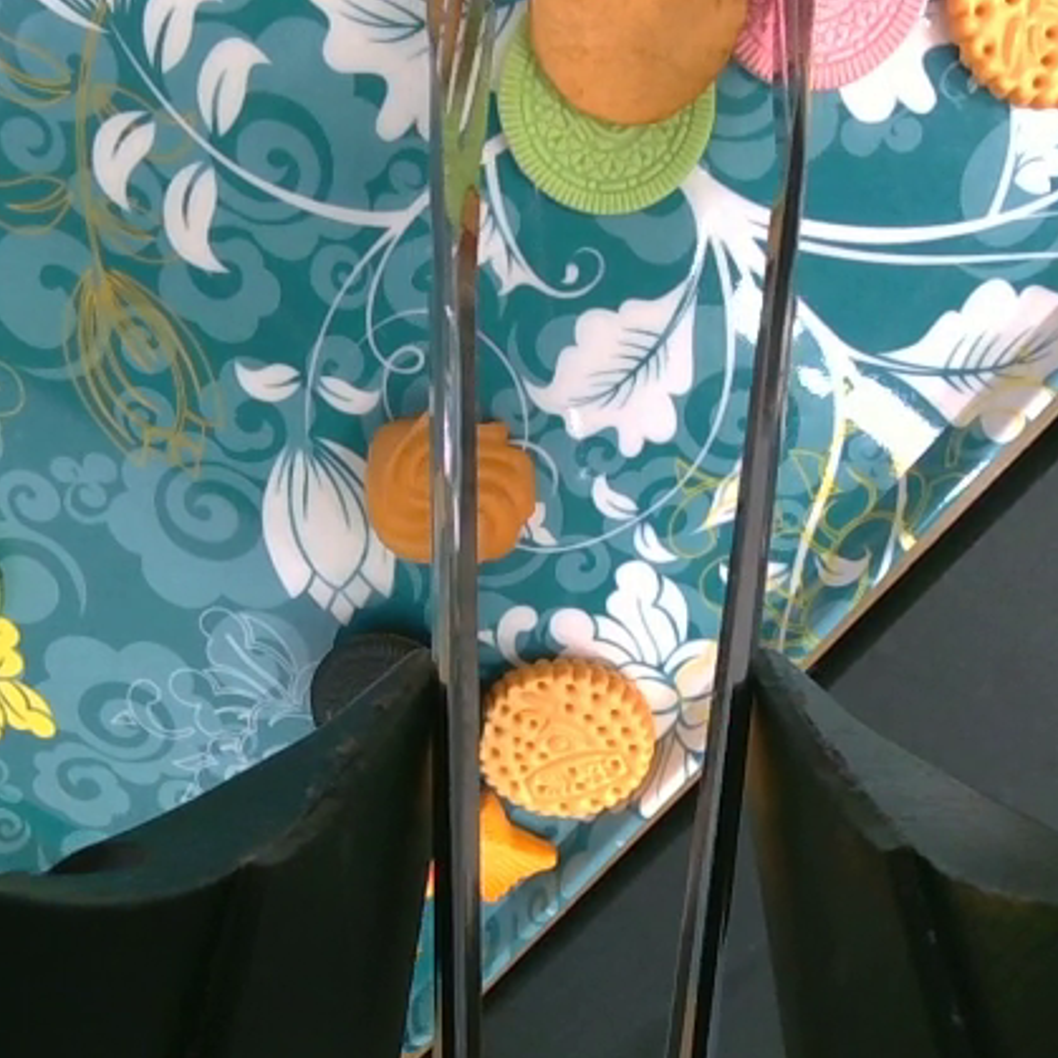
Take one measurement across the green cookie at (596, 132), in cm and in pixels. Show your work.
Actual size ≈ 4.4 cm
Edge pixels: (493, 99), (695, 164)
Size in the image = √((695 - 493)² + (164 - 99)²) = 212 px
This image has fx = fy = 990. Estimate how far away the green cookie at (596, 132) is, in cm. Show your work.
Distance from the camera = focal length × actual size / size in the image = 990 × 4.4 / 212 = 20.5 cm
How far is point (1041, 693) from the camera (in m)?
0.27
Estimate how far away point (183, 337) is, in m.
0.23
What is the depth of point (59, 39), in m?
0.21
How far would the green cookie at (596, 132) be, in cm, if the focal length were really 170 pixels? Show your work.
Distance from the camera = focal length × actual size / size in the image = 170 × 4.4 / 212 = 3.5 cm
